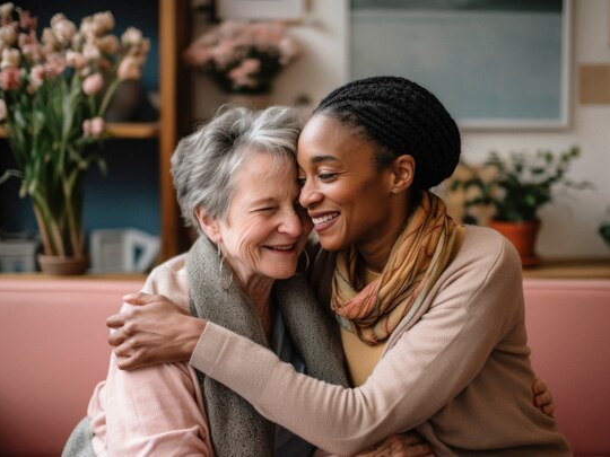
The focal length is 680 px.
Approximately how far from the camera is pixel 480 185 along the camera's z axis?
2673 millimetres

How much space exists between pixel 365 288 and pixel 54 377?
980 millimetres

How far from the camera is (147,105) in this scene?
2885 mm

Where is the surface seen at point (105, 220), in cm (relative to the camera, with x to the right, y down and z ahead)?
(-87, -3, 296)

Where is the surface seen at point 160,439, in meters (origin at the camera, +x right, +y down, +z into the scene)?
(-0.26, 0.39, 1.24)

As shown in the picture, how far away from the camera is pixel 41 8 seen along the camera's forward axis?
2.86 metres

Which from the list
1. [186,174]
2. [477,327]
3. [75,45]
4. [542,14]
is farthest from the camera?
[542,14]

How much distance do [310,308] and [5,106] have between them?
4.28ft

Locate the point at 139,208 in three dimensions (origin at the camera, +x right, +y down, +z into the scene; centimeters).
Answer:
(-72, -9, 296)

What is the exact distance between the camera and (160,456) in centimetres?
124

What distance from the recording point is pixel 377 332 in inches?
56.0

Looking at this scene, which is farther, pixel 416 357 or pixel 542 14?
pixel 542 14

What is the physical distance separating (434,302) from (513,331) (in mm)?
202

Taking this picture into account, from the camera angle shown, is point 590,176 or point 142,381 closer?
point 142,381

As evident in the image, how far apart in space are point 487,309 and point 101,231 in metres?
2.03

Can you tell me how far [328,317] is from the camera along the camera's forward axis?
64.0 inches

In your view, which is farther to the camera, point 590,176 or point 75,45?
point 590,176

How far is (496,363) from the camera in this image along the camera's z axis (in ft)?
4.58

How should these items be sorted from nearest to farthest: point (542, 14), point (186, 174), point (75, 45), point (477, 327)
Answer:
point (477, 327), point (186, 174), point (75, 45), point (542, 14)

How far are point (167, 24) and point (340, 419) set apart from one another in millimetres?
1752

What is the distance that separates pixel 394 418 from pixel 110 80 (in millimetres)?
1750

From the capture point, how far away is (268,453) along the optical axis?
1.40 metres

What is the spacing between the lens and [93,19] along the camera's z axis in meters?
2.32
